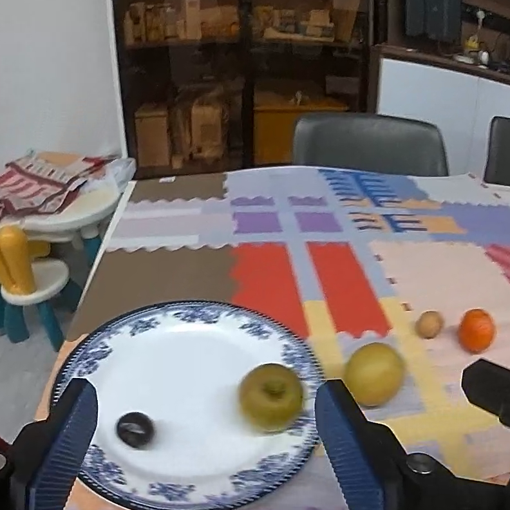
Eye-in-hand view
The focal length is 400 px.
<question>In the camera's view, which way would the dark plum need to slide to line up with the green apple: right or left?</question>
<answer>right</answer>
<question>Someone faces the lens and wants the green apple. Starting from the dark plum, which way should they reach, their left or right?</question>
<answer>left</answer>
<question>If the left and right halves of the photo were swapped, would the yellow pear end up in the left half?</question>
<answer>yes</answer>
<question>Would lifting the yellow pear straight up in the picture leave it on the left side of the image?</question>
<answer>no</answer>
